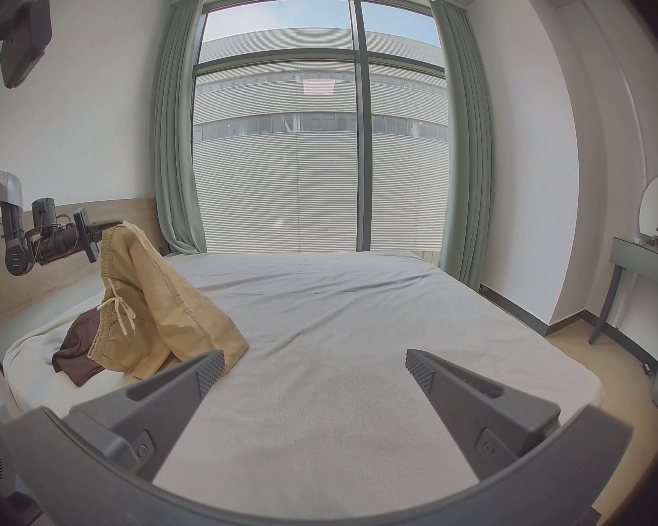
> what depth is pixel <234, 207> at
1437 mm
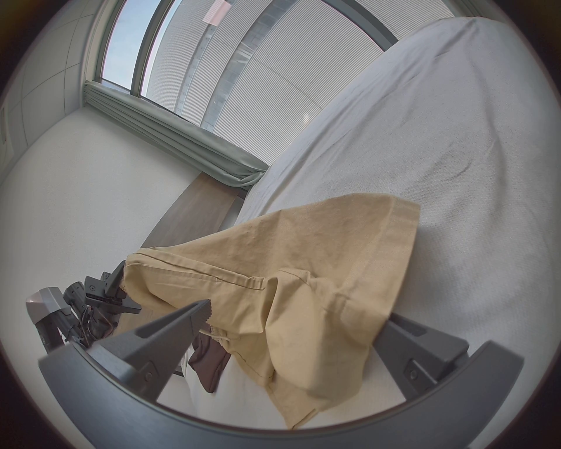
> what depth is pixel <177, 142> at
1030 mm
